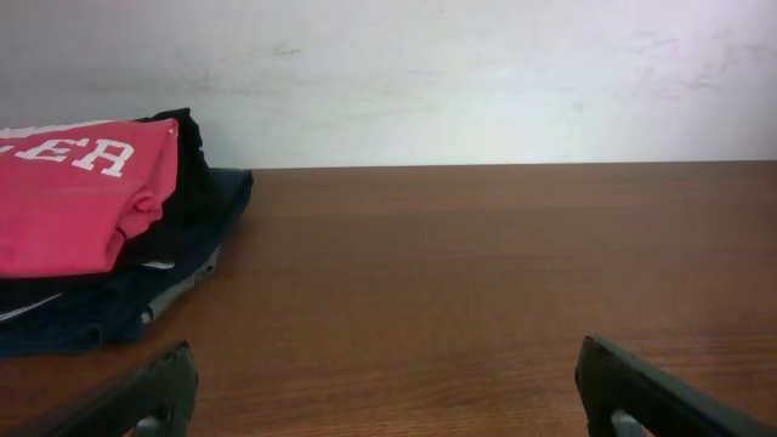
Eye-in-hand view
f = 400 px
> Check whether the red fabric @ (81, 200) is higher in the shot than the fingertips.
yes
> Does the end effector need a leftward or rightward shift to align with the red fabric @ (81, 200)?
left
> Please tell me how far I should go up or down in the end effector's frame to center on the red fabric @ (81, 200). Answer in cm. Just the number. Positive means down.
5.1
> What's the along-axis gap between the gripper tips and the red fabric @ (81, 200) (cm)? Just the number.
21.4
